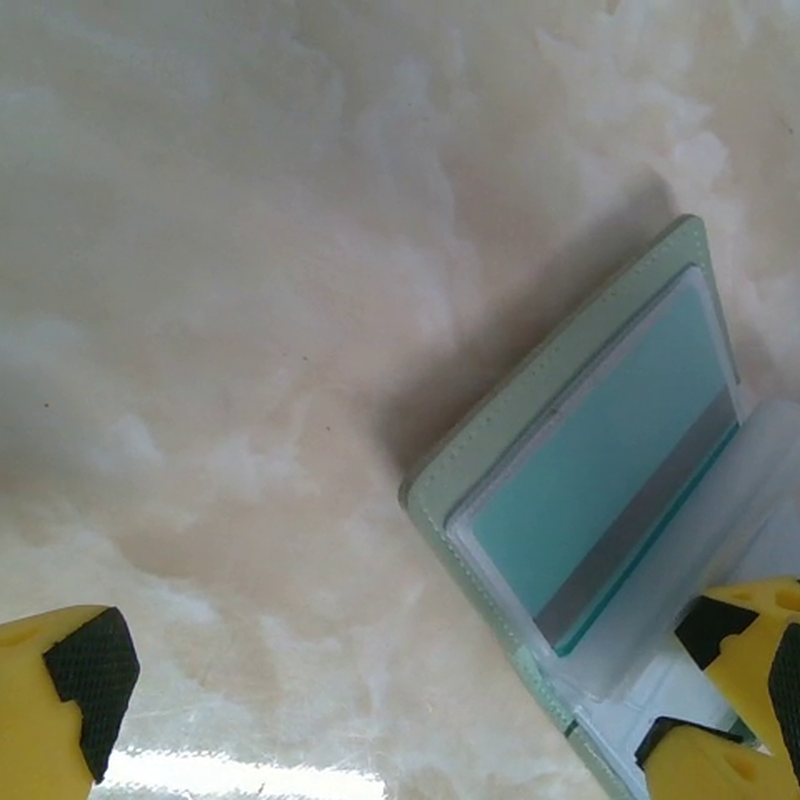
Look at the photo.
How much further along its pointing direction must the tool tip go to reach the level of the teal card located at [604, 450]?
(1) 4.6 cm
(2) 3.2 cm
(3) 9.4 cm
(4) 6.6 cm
(4) 6.6 cm

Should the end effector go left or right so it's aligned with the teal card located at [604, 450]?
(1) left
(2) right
(2) right

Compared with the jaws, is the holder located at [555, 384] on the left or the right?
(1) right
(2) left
(1) right

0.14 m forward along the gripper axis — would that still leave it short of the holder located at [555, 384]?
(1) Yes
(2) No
(2) No

